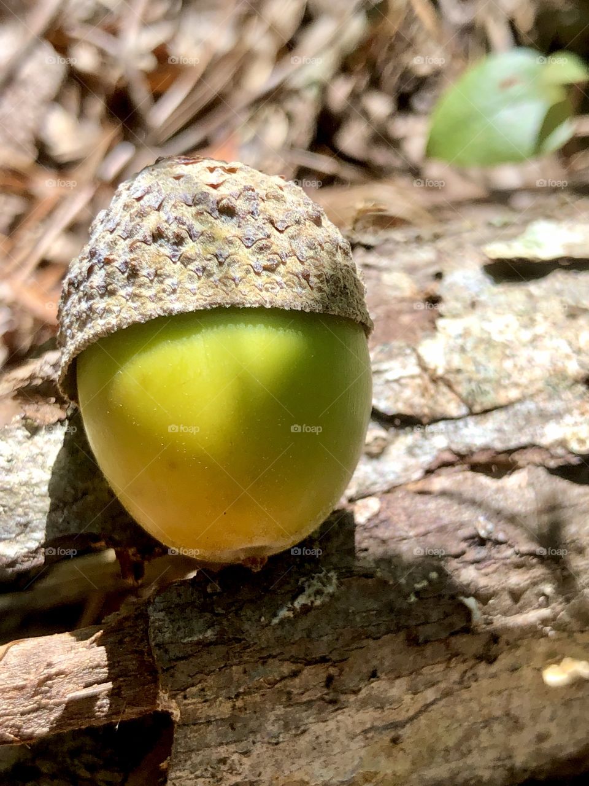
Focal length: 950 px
Q: How much distance separates the camera from the acorn at 218,358?
A: about 0.058 m
Q: Tell me the distance from the viewpoint to the acorn cap at 204,253.
A: about 0.061 m
Q: I'd like the distance from the camera to the spot at pixel 572,484.
A: about 0.075 m
Q: Could you work out the distance between the spot at pixel 45,611 and the acorn at 218,358?
A: about 0.030 m
